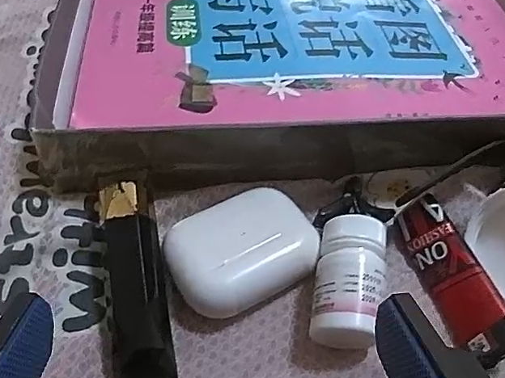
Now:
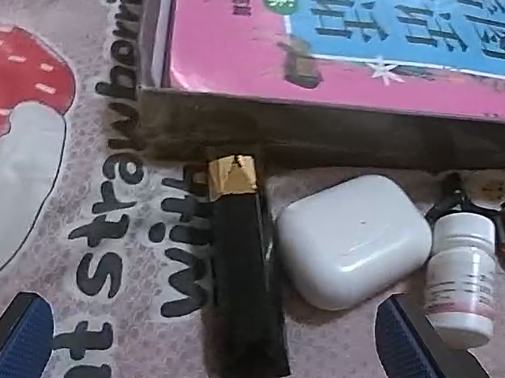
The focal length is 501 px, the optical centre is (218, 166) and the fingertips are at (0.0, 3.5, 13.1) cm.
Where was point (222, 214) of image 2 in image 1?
[108, 236]
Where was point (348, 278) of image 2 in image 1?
[233, 286]
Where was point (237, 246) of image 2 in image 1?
[119, 265]
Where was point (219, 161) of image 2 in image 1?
[106, 189]
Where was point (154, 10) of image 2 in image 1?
[55, 59]
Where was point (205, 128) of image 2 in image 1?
[97, 161]
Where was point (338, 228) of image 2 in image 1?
[220, 241]
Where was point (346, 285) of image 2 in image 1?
[232, 294]
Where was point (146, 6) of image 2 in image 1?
[44, 56]
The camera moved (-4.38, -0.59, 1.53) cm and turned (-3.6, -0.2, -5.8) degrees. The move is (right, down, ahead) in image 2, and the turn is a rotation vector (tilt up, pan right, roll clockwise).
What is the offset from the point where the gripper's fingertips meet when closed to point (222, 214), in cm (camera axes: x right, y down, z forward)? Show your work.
In image 1: (108, 236)
Lens distortion: small
With the camera's turn undone = (108, 236) rotated by (3.6, 0.2, 5.8) degrees = (106, 193)
Shift in x = 106 - 222 = -116 px
Pixels from centre = 106 - 218 = -112 px
Depth = (focal length · move right - pixels from centre · move ahead) / shift = (501 · (-4.38) - (-112) · 1.53) / (-116) = (-2194.38 - (-171.36)) / (-116) = -2023.02 / (-116) = 17.4 cm
Right of the camera = (x - centre x) · depth / focal length = (222 - 218) · 17.4 / 501 = 0.1 cm
Down from the camera = (y - centre y) · depth / focal length = (214 - 166) · 17.4 / 501 = 1.7 cm
From the fingertips = (right, down, depth) - fingertips = (0.1, 1.7, 17.4) - (0.0, 3.5, 13.1) = (0.1, -1.8, 4.3) cm
Between the fingers? no
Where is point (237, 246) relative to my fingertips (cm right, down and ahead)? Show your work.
In image 1: (119, 265)
Lens distortion: small
With the camera's turn undone = (119, 265) rotated by (3.6, 0.2, 5.8) degrees = (114, 222)
Shift in x = 114 - 237 = -123 px
Pixels from centre = 114 - 218 = -104 px
Depth = (focal length · move right - pixels from centre · move ahead) / shift = (501 · (-4.38) - (-104) · 1.53) / (-123) = (-2194.38 - (-159.12)) / (-123) = -2035.26 / (-123) = 16.5 cm
Right of the camera = (x - centre x) · depth / focal length = (237 - 218) · 16.5 / 501 = 0.6 cm
Down from the camera = (y - centre y) · depth / focal length = (246 - 166) · 16.5 / 501 = 2.6 cm
From the fingertips = (right, down, depth) - fingertips = (0.6, 2.6, 16.5) - (0.0, 3.5, 13.1) = (0.6, -0.9, 3.4) cm
Between the fingers? no
